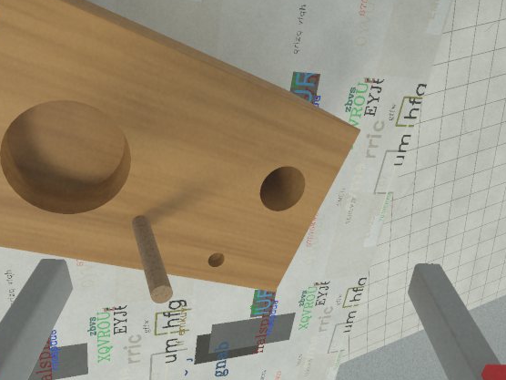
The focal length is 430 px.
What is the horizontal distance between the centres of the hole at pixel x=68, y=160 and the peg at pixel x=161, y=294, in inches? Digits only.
1.4
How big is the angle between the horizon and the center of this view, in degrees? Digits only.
57
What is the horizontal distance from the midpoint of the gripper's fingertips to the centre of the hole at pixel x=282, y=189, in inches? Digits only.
1.8
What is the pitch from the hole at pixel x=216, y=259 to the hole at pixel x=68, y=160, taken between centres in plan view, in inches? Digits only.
2.9
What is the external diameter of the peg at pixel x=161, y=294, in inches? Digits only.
0.3
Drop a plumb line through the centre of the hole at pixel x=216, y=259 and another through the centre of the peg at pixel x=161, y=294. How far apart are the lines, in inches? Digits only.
1.5
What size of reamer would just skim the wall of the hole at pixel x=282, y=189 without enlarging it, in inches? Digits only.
0.8
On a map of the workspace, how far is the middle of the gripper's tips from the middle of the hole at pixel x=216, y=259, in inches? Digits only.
1.8
